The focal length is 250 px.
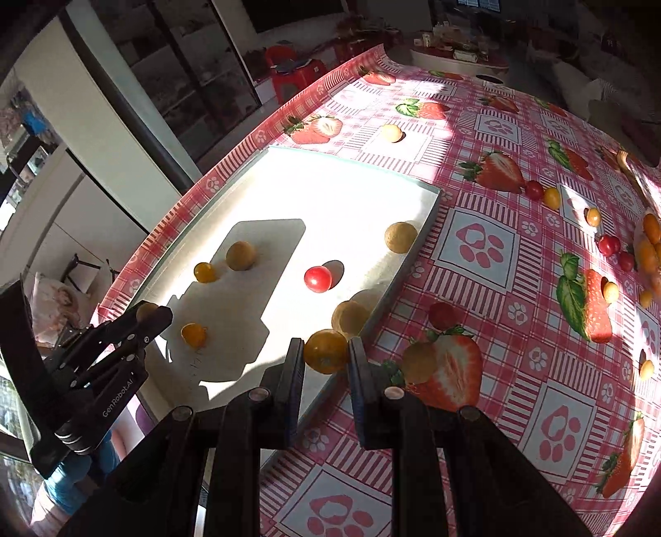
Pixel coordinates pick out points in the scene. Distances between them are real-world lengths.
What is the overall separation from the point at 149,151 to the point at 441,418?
1420 mm

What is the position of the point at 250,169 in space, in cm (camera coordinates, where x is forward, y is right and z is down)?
(26.5, -8.5, -13.0)

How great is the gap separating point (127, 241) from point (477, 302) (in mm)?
1526

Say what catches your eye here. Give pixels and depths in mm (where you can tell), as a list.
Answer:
- orange fruit (326,351): 115 mm
- white tray (417,219)

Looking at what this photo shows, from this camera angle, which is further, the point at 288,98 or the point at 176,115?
the point at 288,98

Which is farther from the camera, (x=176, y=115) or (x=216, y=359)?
(x=176, y=115)

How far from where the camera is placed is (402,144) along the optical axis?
274 millimetres

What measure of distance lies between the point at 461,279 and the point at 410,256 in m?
0.049

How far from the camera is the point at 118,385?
0.341 ft

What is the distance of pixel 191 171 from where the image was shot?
116.4cm

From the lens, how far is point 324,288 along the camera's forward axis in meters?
0.189

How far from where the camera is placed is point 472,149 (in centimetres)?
24.5

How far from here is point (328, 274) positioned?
0.621ft

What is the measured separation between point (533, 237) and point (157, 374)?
15.19 inches

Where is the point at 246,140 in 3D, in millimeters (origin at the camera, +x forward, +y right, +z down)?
(272, -97, -177)

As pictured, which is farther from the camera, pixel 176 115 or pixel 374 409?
pixel 176 115

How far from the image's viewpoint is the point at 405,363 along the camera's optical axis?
148mm

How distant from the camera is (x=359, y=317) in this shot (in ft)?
0.535
